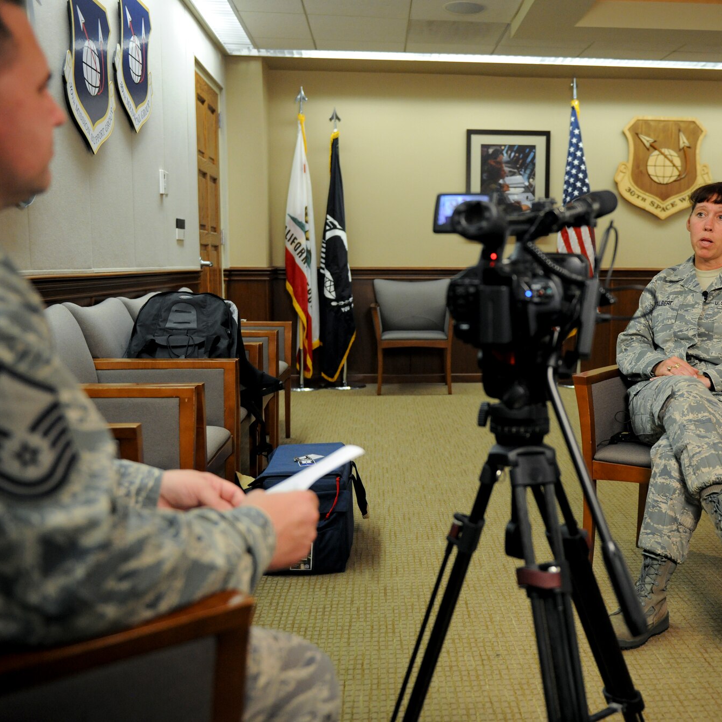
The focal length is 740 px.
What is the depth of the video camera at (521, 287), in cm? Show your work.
Edges: (534, 203), (533, 403)
Physical span ≈ 28.8 cm
Span in pixels = √((534 - 533)² + (403 - 203)²) = 200 px
Distance from the camera = focal length · physical span / span in pixels = 740 · 28.8 / 200 = 106.6 cm
